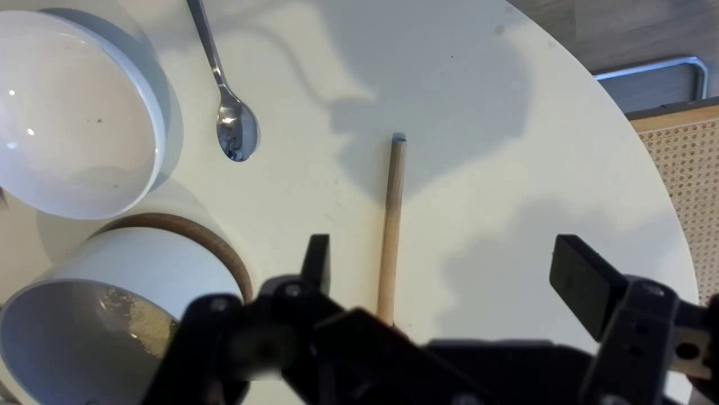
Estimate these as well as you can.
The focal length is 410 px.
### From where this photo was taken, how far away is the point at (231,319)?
The depth is 0.10 meters.

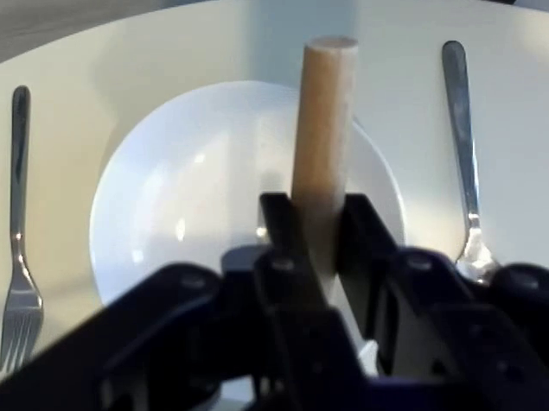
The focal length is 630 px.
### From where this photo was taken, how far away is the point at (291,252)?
The depth is 0.13 meters.

